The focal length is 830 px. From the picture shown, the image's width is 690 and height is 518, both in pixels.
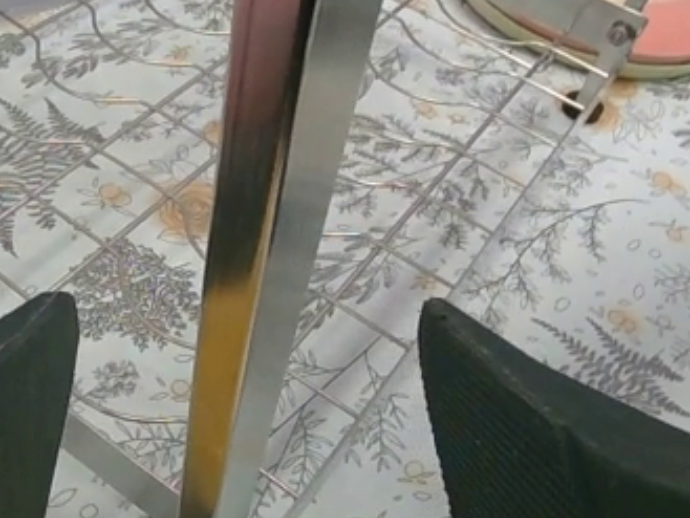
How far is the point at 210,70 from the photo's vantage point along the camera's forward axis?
47.1 centimetres

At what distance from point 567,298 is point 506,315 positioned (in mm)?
36

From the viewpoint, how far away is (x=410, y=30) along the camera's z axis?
0.54 meters

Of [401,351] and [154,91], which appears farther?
[154,91]

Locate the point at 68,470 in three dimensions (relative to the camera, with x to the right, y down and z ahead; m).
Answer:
(-0.104, 0.080, 0.304)

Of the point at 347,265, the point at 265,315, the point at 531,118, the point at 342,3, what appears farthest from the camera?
the point at 531,118

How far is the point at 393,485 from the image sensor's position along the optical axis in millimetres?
332

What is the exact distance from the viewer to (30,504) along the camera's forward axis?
0.12 m

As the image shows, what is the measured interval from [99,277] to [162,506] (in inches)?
5.83

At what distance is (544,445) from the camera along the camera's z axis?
0.09m

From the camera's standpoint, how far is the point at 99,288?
35.8cm

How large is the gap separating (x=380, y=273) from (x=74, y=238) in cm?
14.6

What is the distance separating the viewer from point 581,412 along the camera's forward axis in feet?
0.31

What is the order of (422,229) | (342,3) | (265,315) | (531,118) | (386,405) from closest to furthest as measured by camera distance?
(342,3) → (265,315) → (386,405) → (422,229) → (531,118)

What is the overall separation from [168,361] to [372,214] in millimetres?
136

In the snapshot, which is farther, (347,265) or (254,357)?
(347,265)

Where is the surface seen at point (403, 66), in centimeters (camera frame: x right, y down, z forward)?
(3.6, -12.0, 51.1)

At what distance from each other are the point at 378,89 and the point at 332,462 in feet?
0.81

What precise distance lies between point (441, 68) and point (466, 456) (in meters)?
0.43

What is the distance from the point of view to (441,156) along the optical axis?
464mm

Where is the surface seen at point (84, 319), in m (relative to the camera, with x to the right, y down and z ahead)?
(-0.112, 0.026, 0.347)

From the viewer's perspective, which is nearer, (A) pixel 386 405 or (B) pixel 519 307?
(A) pixel 386 405

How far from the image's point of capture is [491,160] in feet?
1.54
